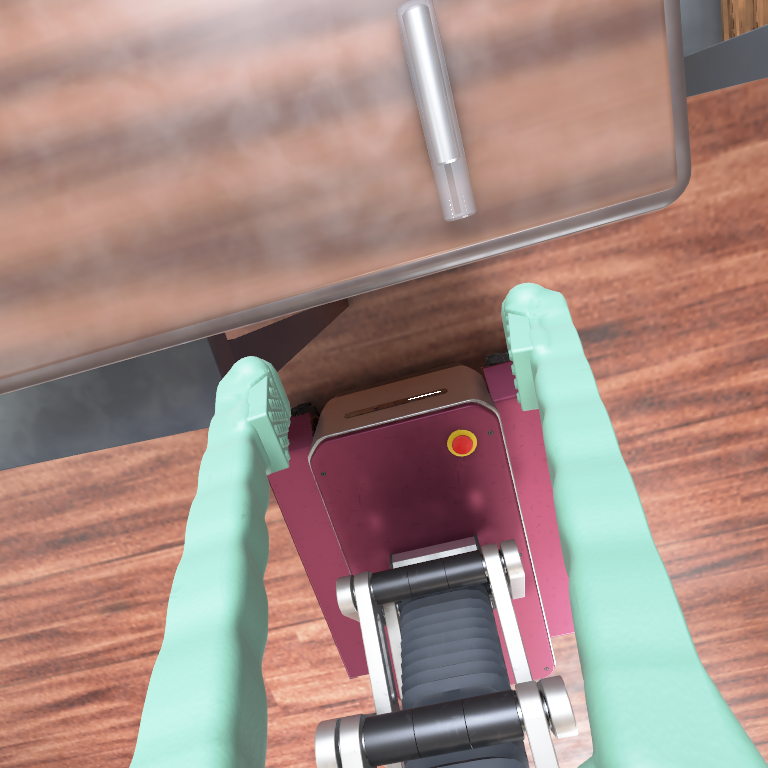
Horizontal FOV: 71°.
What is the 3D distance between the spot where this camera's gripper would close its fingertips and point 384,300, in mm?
890

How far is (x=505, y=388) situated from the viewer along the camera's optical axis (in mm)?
917

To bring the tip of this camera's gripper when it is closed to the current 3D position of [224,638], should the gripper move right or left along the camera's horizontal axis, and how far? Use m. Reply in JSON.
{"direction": "left", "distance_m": 0.026}

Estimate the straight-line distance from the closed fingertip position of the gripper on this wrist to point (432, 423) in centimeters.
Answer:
68.8

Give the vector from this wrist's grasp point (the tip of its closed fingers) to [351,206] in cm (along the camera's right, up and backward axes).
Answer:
(-2.0, 8.9, -12.3)

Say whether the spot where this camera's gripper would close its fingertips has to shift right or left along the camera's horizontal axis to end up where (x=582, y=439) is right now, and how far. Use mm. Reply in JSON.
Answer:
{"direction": "right", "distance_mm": 33}

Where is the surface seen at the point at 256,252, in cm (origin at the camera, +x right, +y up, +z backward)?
(-7.2, 7.5, -30.6)

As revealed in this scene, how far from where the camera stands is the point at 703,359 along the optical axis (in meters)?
1.089

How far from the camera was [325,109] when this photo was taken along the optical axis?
27.9 cm

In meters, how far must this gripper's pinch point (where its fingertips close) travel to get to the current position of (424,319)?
0.901

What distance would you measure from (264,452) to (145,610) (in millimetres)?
1435

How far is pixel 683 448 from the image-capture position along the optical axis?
116.3 centimetres

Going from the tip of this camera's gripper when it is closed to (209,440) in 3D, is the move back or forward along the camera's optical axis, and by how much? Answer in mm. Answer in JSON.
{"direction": "back", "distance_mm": 35}

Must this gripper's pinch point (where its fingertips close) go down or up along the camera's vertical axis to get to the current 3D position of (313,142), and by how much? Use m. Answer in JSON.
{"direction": "up", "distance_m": 0.119}

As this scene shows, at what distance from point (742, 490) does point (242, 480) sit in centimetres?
138.2

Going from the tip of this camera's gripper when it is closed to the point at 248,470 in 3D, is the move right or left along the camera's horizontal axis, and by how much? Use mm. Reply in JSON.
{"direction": "left", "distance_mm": 33}

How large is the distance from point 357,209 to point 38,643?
1.595 meters

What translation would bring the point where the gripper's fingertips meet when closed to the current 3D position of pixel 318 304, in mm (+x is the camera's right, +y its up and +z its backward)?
(-42, 39, -148)

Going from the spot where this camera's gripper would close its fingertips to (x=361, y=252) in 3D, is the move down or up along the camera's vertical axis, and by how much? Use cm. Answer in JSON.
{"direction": "up", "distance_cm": 6.6}

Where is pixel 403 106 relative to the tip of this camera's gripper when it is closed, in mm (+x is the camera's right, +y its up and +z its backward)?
(8, 135, -104)
